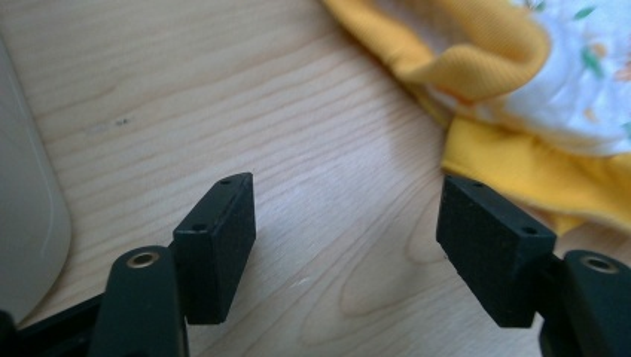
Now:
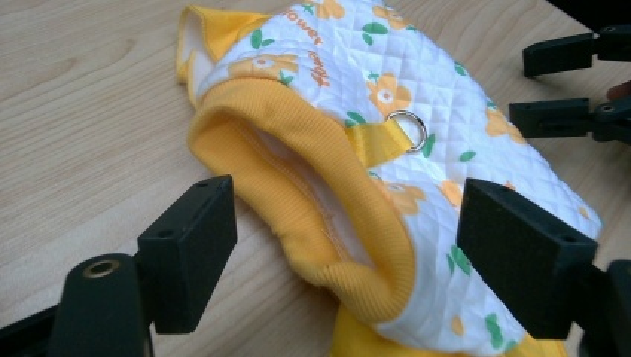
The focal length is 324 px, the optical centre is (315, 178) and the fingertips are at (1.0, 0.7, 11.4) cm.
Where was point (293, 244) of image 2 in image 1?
[405, 64]
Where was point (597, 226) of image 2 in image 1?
out of view
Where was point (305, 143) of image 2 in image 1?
out of view
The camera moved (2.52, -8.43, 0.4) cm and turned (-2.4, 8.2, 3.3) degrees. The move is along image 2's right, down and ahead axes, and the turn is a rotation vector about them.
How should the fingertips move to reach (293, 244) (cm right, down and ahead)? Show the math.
Match in image 1: (405, 64)
Lens distortion: small
Corrected for the turn = (405, 64) rotated by (2.4, -8.2, -3.3) degrees = (351, 48)
Shift in y = 48 - 244 = -196 px
Pixels from centre = 48 - 178 = -130 px
Depth = (focal length * move down - pixels from centre * move ahead) / shift = (324 * (-8.43) - (-130) * 0.4) / (-196) = (-2731.32 - (-52)) / (-196) = -2679.32 / (-196) = 13.7 cm
Right of the camera = (x - centre x) * depth / focal length = (293 - 315) * 13.7 / 324 = -0.9 cm
Down from the camera = (y - centre y) * depth / focal length = (244 - 178) * 13.7 / 324 = 2.8 cm
Offset = (right, down, depth) - fingertips = (-0.9, 2.8, 13.7) - (1.0, 0.7, 11.4) = (-1.9, 2.1, 2.3) cm
Between the fingers? no
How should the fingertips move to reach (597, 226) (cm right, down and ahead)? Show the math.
Match in image 1: out of view, so can't triangulate
Depth ~ 15.6 cm
Right of the camera = (x - centre x) * depth / focal length = (597 - 315) * 15.6 / 324 = 13.6 cm
Down from the camera = (y - centre y) * depth / focal length = (226 - 178) * 15.6 / 324 = 2.3 cm
Offset = (right, down, depth) - fingertips = (13.6, 2.3, 15.6) - (1.0, 0.7, 11.4) = (12.6, 1.6, 4.2) cm
Between the fingers? no
